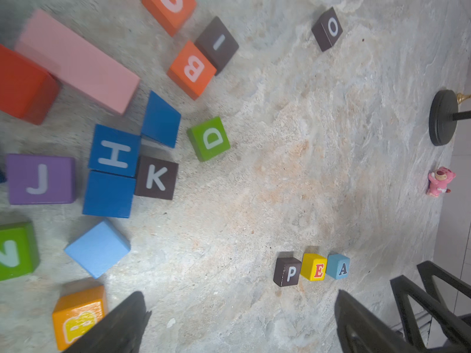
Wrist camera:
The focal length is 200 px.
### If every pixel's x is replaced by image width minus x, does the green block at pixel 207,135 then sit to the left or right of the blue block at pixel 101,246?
left

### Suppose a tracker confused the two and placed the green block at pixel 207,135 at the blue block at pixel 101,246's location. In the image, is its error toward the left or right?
left

